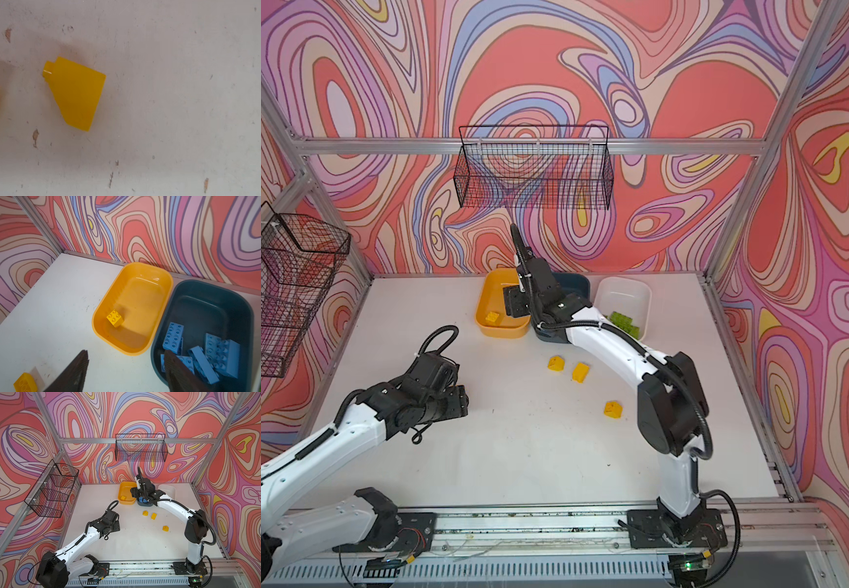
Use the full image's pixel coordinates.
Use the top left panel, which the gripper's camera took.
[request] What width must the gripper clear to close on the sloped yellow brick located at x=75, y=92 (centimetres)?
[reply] Approximately 2.8 cm.
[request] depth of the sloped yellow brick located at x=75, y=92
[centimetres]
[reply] Approximately 15.0 cm.
